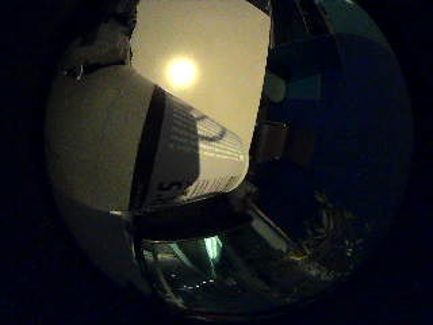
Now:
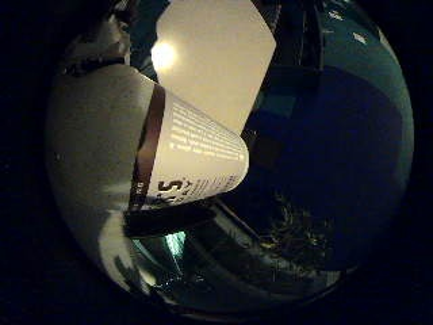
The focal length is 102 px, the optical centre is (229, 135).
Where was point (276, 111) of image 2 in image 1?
[304, 97]
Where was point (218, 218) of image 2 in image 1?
[256, 223]
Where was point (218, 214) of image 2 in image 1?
[255, 219]
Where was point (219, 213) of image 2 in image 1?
[257, 218]
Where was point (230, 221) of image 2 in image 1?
[268, 226]
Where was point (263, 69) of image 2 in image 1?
[263, 45]
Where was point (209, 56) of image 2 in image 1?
[186, 47]
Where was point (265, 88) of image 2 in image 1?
[286, 75]
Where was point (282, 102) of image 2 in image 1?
[307, 85]
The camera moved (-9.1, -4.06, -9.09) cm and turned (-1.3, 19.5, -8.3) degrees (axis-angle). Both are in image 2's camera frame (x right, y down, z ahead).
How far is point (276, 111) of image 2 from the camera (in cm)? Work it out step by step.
Match in image 1: (304, 97)
Lens distortion: too large to triangulate
Estimated depth ≈ 129.9 cm
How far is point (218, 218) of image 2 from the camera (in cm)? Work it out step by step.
Match in image 1: (256, 223)
Lens distortion: too large to triangulate
Estimated depth ≈ 200.2 cm
